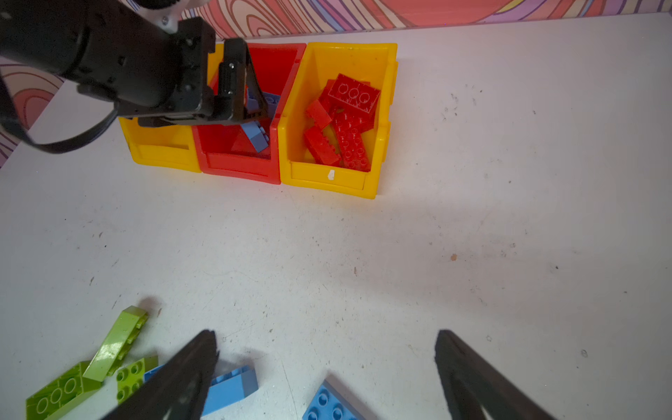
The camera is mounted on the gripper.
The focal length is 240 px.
Question: Quick one: depth of the counter at (327, 254) in millimeters? No need to be exact. Return JSON.
Answer: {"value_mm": 286}

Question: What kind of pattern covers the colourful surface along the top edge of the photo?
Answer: Wavy, swirling stripes

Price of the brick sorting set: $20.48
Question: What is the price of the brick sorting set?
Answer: $20.48

Question: Give the range difference of the spot at pixel (484, 65) relative to the spot at pixel (480, 386). (Unit: millimeters) No need to be exact. Return JSON.
Answer: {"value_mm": 291}

Question: Which is at less depth: the spot at pixel (108, 392) or the spot at pixel (44, 40)? Return JSON.
Answer: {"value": "spot at pixel (44, 40)"}

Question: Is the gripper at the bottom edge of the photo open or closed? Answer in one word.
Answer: Open

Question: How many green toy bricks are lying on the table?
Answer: Three

Question: Report the point-to-point distance between the counter at (327, 254) and the spot at pixel (108, 392). (Unit: millimeters) No need to be exact. Return JSON.
Answer: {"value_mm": 287}

